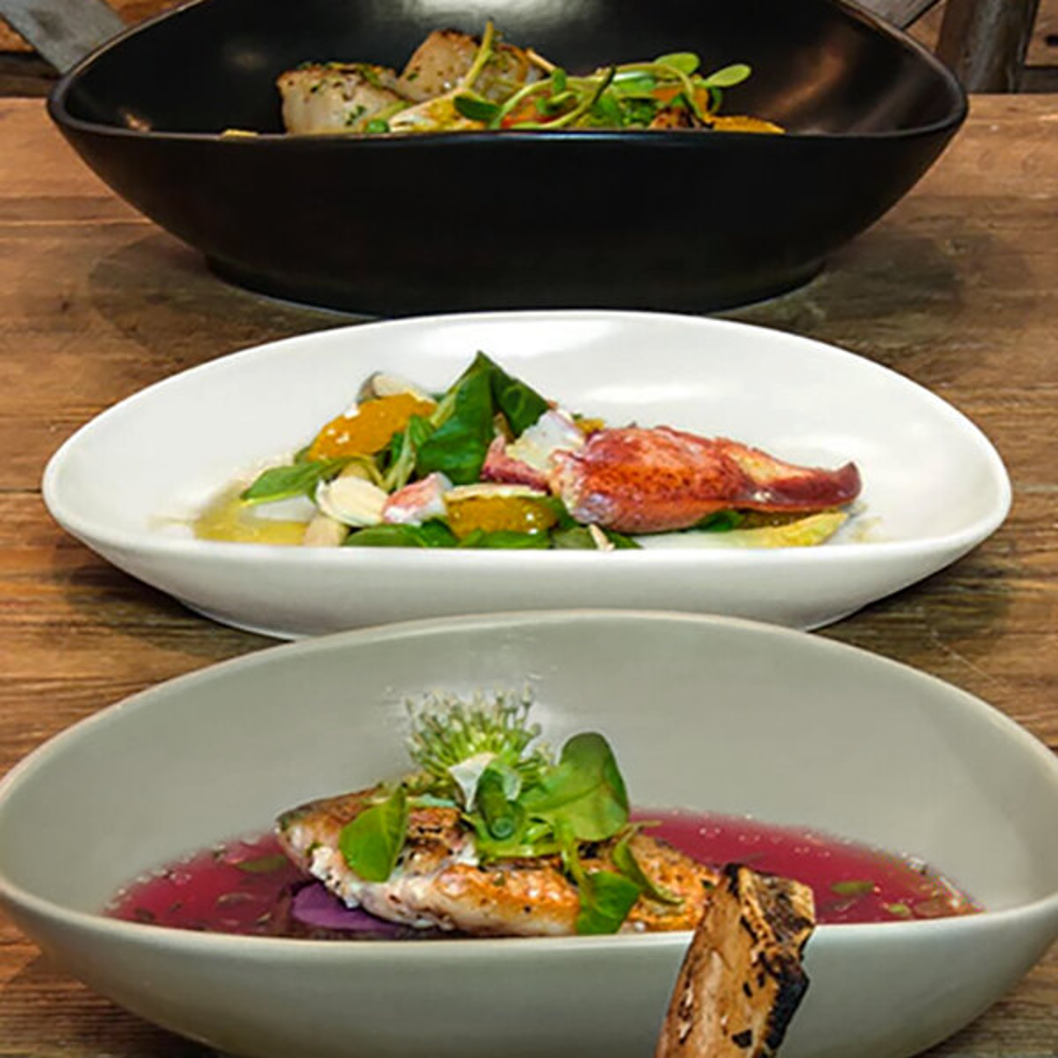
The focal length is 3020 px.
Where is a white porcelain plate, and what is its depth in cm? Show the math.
Pixel: (588, 374)
Edge pixels: (44, 480), (997, 459)
Size in pixels = sqrt((997 - 44)^2 + (480 - 459)^2) = 953 px
Real size ≈ 29.2 cm
Distance from the camera = focal length * real size / size in pixels = 3020 * 29.2 / 953 = 92.5 cm
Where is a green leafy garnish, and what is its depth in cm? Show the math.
Pixel: (475, 420)
Edge pixels: (424, 475), (514, 378)
Size in pixels = sqrt((514 - 424)^2 + (475 - 378)^2) = 132 px
Real size ≈ 3.9 cm
Distance from the camera = focal length * real size / size in pixels = 3020 * 3.9 / 132 = 89.2 cm
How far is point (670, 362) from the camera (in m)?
0.99
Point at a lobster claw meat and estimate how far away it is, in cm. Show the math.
Pixel: (686, 480)
Edge pixels: (552, 476), (859, 484)
Size in pixels = sqrt((859 - 552)^2 + (484 - 476)^2) = 307 px
Real size ≈ 8.9 cm
Distance from the camera = focal length * real size / size in pixels = 3020 * 8.9 / 307 = 87.6 cm
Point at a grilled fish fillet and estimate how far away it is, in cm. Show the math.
Pixel: (482, 887)
Edge pixels: (284, 849), (704, 905)
Size in pixels = sqrt((704 - 284)^2 + (905 - 849)^2) = 424 px
Real size ≈ 9.8 cm
Distance from the camera = focal length * real size / size in pixels = 3020 * 9.8 / 424 = 69.8 cm
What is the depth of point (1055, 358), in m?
1.06
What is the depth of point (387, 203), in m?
1.05
